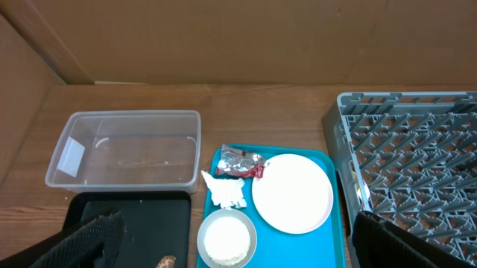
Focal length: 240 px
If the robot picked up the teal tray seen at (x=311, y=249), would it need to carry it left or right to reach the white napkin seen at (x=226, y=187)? Left.
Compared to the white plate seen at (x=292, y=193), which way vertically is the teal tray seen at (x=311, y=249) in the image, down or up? Down.
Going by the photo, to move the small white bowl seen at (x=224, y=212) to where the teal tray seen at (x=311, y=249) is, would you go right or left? Right.
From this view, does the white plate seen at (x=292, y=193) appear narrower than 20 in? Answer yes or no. Yes.
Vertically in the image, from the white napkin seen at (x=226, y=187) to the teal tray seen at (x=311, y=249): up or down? Down.
